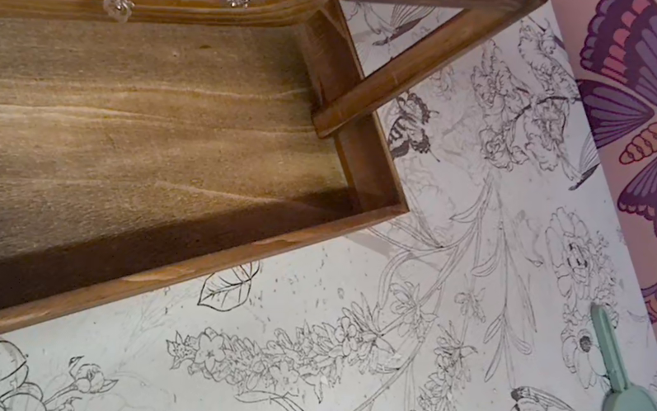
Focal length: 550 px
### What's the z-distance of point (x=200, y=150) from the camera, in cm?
~32.2 cm.

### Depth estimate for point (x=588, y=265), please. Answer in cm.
~64.8 cm.

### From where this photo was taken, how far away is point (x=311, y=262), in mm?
~364 mm.

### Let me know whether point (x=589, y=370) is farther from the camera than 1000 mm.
No.

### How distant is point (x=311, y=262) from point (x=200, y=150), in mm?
~100 mm.

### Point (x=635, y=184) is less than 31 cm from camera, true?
No.

